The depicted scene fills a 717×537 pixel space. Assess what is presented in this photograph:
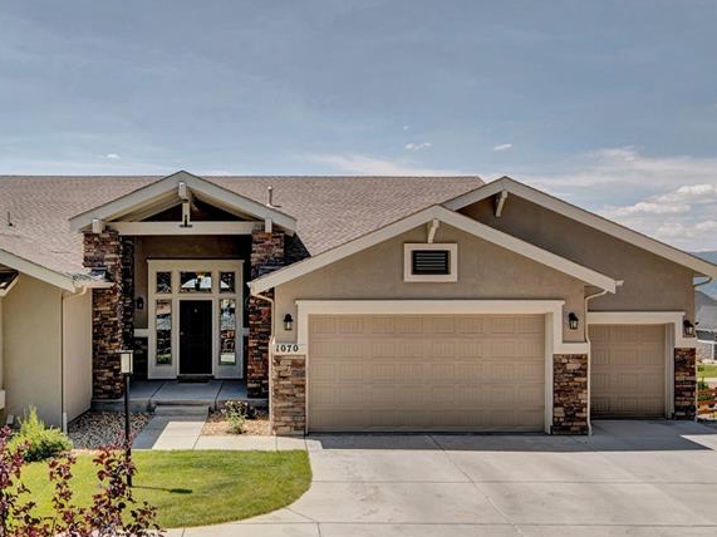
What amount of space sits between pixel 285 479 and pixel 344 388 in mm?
3231

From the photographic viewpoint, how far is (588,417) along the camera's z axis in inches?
477

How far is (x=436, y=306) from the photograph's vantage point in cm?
1163

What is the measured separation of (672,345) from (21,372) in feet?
44.5

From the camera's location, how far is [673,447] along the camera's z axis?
11706 millimetres

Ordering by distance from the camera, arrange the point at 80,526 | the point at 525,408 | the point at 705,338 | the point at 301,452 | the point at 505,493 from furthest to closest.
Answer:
1. the point at 705,338
2. the point at 525,408
3. the point at 301,452
4. the point at 505,493
5. the point at 80,526

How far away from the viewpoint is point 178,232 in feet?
42.8

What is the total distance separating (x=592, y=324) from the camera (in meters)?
13.8

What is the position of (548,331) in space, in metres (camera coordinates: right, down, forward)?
(3.53, 1.22, 12.16)

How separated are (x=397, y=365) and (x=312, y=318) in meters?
1.88

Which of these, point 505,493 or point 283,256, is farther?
point 283,256

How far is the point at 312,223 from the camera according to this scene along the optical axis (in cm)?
1603

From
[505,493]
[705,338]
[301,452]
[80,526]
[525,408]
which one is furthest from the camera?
[705,338]

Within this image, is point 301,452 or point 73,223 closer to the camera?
point 301,452

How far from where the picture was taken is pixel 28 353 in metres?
11.1

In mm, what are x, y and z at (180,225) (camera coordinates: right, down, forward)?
(-3998, -965, 13085)

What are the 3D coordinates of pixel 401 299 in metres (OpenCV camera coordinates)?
(0.74, 0.59, 11.63)

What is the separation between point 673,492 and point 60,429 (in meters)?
10.3

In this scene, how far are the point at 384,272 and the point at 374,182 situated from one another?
27.3 ft

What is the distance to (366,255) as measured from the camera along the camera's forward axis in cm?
1158

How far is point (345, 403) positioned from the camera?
11592 millimetres

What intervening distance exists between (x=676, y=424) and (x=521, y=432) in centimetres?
389

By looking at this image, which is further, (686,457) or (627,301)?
(627,301)
